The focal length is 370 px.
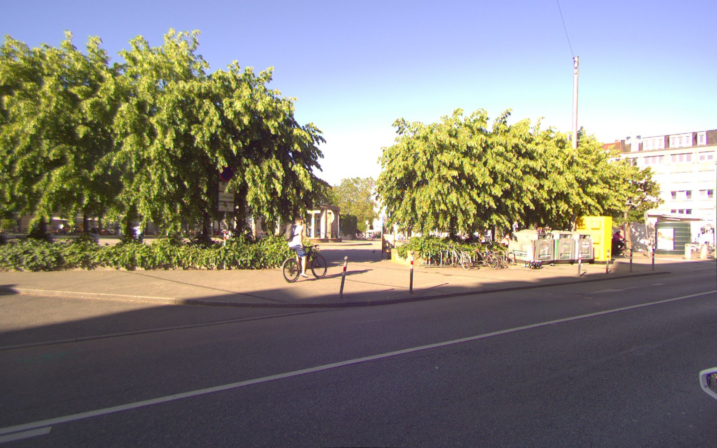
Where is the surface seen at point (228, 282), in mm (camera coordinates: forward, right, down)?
(10039, -3621, 1465)

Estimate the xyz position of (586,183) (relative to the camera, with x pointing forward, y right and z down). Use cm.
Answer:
(2004, 1227, -229)

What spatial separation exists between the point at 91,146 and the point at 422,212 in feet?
41.9

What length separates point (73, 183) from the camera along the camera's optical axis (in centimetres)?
1144

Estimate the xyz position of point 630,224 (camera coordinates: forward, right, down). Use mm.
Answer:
(36992, 27078, -251)

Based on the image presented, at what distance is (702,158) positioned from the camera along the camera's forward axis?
63.2 m

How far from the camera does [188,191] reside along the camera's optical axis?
1273 cm

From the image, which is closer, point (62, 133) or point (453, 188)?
point (62, 133)

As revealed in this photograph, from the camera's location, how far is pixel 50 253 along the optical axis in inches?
469

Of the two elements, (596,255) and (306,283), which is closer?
(306,283)

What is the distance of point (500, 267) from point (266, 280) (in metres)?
9.58

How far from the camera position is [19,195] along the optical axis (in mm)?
11473

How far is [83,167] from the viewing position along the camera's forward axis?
1186 cm

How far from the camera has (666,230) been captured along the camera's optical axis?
3101cm

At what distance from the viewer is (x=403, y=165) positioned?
16.2m

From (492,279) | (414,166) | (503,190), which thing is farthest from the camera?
(503,190)

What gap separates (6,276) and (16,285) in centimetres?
209

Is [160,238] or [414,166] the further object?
[414,166]

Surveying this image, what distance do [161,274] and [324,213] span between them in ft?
78.8

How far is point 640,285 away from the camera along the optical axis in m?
11.0

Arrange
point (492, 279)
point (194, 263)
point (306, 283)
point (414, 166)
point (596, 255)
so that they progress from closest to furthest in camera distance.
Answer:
point (306, 283)
point (492, 279)
point (194, 263)
point (414, 166)
point (596, 255)

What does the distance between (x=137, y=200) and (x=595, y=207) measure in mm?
22031

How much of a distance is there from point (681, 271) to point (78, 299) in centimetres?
2108
